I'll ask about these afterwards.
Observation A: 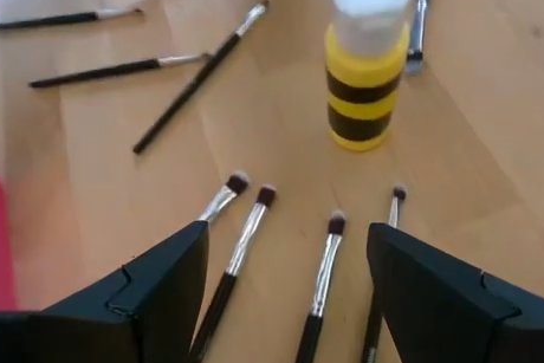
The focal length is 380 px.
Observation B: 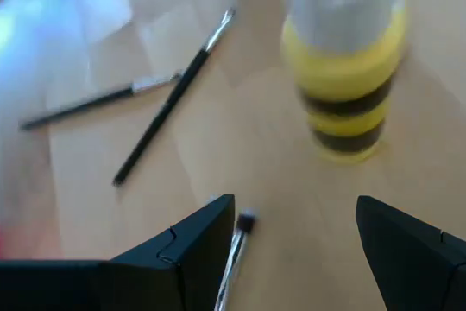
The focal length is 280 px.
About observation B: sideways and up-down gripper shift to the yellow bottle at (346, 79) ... right: 11 mm and up: 50 mm
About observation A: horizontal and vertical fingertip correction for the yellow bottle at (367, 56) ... right: 34 mm and up: 47 mm
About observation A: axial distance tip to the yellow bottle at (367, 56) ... 57 mm
